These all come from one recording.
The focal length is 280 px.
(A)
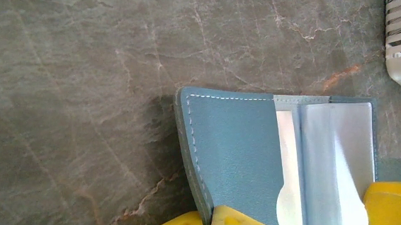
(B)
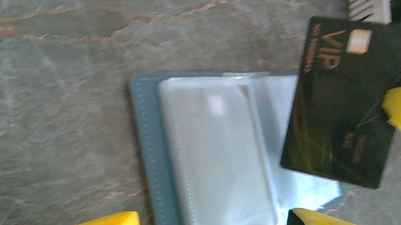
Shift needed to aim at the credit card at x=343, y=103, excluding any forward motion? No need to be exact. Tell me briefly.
Approximately 68 mm right and 17 mm up.
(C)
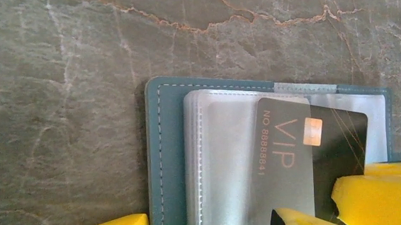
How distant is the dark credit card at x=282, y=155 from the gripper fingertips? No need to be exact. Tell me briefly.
38 mm in a straight line.
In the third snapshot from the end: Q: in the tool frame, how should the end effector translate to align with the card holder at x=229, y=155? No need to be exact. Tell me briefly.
6 mm right and 15 mm up in the gripper frame.
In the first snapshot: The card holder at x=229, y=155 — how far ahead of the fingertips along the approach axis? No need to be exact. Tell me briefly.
I'd say 18 mm.
